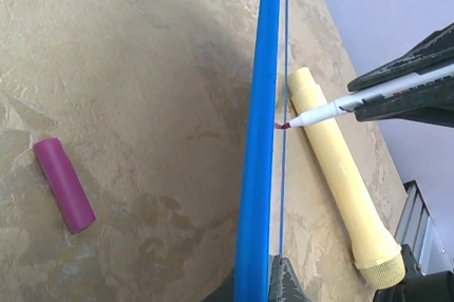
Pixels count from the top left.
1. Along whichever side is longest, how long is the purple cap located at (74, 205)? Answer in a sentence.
That's around 4.2 cm.
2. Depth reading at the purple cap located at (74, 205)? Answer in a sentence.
Its depth is about 17.8 cm.
